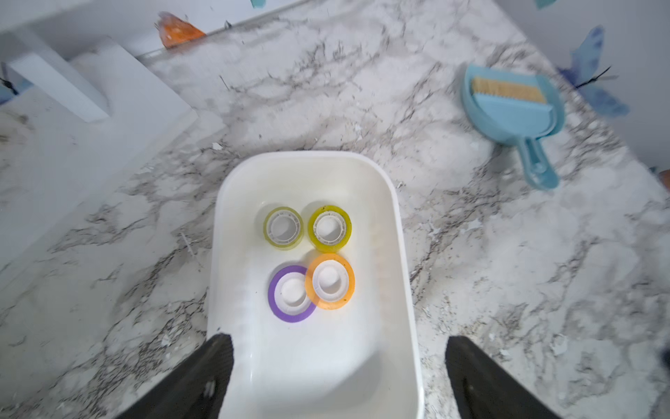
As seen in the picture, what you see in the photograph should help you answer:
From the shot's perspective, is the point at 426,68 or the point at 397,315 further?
the point at 426,68

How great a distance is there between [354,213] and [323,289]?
0.274ft

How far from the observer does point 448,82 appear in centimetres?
33.4

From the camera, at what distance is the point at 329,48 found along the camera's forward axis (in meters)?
0.33

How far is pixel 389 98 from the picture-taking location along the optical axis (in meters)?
0.32

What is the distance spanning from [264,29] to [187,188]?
0.23 meters

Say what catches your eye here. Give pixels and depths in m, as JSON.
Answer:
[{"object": "orange roll", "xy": [330, 281], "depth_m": 0.245}, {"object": "storage box", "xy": [319, 366], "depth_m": 0.229}, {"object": "pale yellow-green roll", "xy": [283, 227], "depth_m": 0.250}, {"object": "stronger yellow-green roll", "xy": [328, 227], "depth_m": 0.258}, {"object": "purple roll", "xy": [290, 293], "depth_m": 0.239}]

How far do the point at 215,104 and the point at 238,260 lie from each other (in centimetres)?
18.7

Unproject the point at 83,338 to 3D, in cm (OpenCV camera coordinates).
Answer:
(-23.6, 10.8, 21.7)

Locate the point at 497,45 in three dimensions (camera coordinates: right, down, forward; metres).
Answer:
(0.245, -0.244, 0.363)

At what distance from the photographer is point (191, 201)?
0.846 feet

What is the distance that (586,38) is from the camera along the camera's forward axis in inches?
14.44

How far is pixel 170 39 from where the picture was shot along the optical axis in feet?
1.04

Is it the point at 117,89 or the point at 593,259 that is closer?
the point at 117,89

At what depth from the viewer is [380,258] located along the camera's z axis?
0.781 feet

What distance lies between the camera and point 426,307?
25.6 cm

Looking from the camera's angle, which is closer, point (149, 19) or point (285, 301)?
point (285, 301)

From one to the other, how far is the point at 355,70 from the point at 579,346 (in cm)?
41.2
